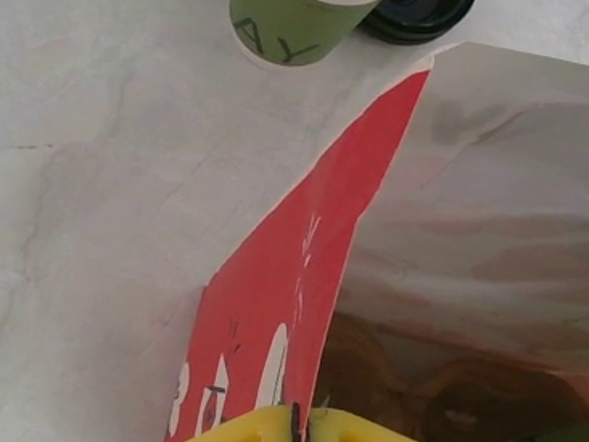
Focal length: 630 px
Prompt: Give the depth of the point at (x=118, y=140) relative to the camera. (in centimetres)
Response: Around 33.9 cm.

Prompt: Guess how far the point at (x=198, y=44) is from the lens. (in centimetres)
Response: Around 36.2 cm.

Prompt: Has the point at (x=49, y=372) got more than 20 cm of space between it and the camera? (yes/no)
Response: Yes.

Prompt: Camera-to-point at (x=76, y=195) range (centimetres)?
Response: Around 32.7 cm.

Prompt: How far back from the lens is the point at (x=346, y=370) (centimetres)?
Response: Around 31.4 cm.

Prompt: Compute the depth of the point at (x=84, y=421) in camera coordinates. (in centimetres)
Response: Around 30.6 cm.

